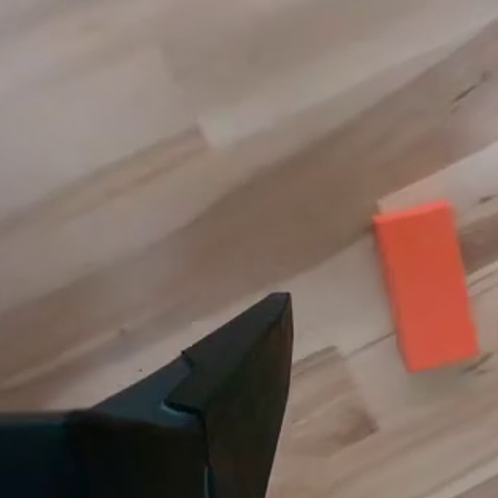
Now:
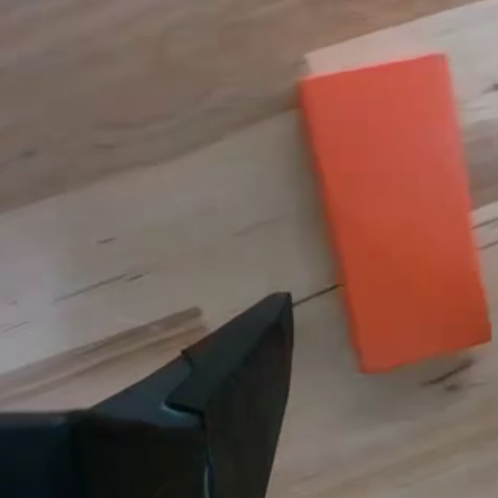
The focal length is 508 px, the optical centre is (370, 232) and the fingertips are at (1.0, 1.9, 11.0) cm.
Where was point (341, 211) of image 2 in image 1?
[402, 289]
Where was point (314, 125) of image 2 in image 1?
[383, 242]
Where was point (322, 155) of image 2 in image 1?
[393, 261]
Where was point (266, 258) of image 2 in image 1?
[359, 314]
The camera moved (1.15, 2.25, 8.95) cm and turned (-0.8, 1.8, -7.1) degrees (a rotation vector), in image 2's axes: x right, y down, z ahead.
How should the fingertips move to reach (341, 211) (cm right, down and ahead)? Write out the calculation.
Same point in image 1: (402, 289)
Lens distortion: small
Without the rotation = (402, 289) rotated by (0.8, -1.8, 7.1) degrees = (379, 284)
Disparity in y = 284 − 211 = 73 px
Pixels from centre = 284 − 232 = 52 px
Depth = (focal length × move down − pixels from centre × move ahead) ÷ disparity = (508 × 2.25 − 52 × 8.95) ÷ 73 = (1143 − 465.4) ÷ 73 = 677.6 ÷ 73 = 9.3 cm
Right of the camera = (x − centre x) × depth ÷ focal length = (341 − 370) × 9.3 ÷ 508 = -0.5 cm
Down from the camera = (y − centre y) × depth ÷ focal length = (211 − 232) × 9.3 ÷ 508 = -0.4 cm
From the fingertips = (right, down, depth) − fingertips = (-0.5, -0.4, 9.3) − (1.0, 1.9, 11.0) = (-1.5, -2.3, -1.7) cm
Would closing now pinch that exact spot? no
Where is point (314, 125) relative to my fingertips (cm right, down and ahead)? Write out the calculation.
Same point in image 1: (383, 242)
Lens distortion: small
Without the rotation = (383, 242) rotated by (0.8, -1.8, 7.1) degrees = (366, 235)
Disparity in y = 235 − 125 = 110 px
Pixels from centre = 235 − 232 = 3 px
Depth = (focal length × move down − pixels from centre × move ahead) ÷ disparity = (508 × 2.25 − 3 × 8.95) ÷ 110 = (1143 − 26.85) ÷ 110 = 1116.15 ÷ 110 = 10.1 cm
Right of the camera = (x − centre x) × depth ÷ focal length = (314 − 370) × 10.1 ÷ 508 = -1.1 cm
Down from the camera = (y − centre y) × depth ÷ focal length = (125 − 232) × 10.1 ÷ 508 = -2.1 cm
From the fingertips = (right, down, depth) − fingertips = (-1.1, -2.1, 10.1) − (1.0, 1.9, 11.0) = (-2.1, -4.0, -0.9) cm
Would closing now pinch that exact spot? no
